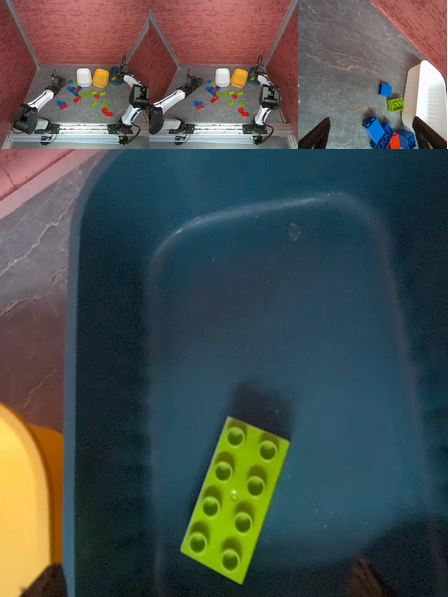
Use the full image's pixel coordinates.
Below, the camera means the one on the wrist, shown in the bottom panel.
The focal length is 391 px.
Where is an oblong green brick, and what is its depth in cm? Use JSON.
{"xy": [234, 499], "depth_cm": 17.9}
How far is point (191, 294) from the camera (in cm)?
22.5
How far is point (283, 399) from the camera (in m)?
0.202
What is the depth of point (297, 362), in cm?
20.4
